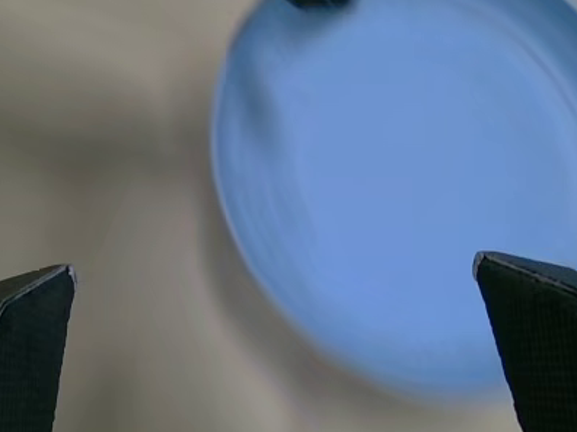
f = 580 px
[INFO] distance from point [480, 229] to the blue plate at [445, 189]: 21 millimetres
[INFO] Euclidean point [538, 154]–point [423, 207]: 56 millimetres
[INFO] lens-to-blue plate at [445, 189] distance: 238 millimetres
